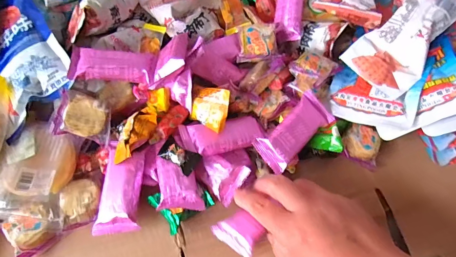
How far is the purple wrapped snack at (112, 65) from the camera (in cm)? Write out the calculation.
Edge pixels: (70, 63), (155, 67)
Real span ~ 9.0 cm
Span in the image = sqrt((155 - 70)**2 + (67 - 63)**2) = 85 px
Focal length ~ 320 px
Depth = focal length * real span / span in the image = 320 * 9.0 / 85 = 33.9 cm
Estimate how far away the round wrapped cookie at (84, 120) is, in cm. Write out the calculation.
Edge pixels: (50, 118), (109, 132)
Real span ~ 6.5 cm
Span in the image = sqrt((109 - 50)**2 + (132 - 118)**2) = 61 px
Depth = focal length * real span / span in the image = 320 * 6.5 / 61 = 34.1 cm
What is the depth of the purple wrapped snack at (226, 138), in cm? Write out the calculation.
Edge pixels: (182, 143), (263, 130)
Real span ~ 8.9 cm
Span in the image = sqrt((263 - 182)**2 + (143 - 130)**2) = 82 px
Depth = focal length * real span / span in the image = 320 * 8.9 / 82 = 34.7 cm
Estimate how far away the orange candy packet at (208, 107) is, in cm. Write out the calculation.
Edge pixels: (216, 87), (216, 132)
Real span ~ 4.8 cm
Span in the image = 132 - 87 = 45 px
Depth = focal length * real span / span in the image = 320 * 4.8 / 45 = 34.1 cm
